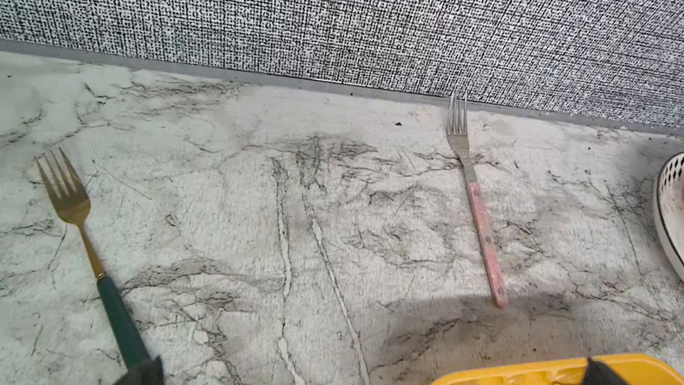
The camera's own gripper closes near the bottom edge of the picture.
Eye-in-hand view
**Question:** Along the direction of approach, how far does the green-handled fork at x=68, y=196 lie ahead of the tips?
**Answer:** 21.9 cm along the approach axis.

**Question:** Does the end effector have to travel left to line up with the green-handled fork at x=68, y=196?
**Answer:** yes

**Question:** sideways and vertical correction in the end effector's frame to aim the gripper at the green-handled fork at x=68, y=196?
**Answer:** It's 23.3 cm to the left and 10.1 cm down in the gripper's frame.

